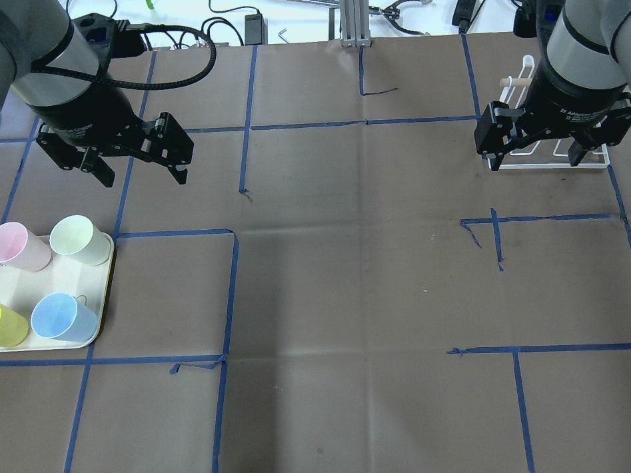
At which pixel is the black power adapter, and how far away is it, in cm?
(255, 25), 121.6 cm
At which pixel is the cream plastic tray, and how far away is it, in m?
(60, 306), 0.802 m
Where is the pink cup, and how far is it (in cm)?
(9, 242), 86.4 cm
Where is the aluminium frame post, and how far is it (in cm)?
(355, 32), 103.3 cm
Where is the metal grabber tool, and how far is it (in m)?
(392, 12), 1.206 m
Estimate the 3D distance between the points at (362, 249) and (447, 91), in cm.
40.8
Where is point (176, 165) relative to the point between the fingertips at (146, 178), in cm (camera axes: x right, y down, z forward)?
5.0, -1.0, -3.6
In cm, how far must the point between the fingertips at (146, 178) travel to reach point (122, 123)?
12.5
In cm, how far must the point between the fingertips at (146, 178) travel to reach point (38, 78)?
20.5
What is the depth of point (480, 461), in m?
0.71
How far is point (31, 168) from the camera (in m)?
0.99
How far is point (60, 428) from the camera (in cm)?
76.7
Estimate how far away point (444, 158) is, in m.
0.94
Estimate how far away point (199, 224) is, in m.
0.91
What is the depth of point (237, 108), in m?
1.02
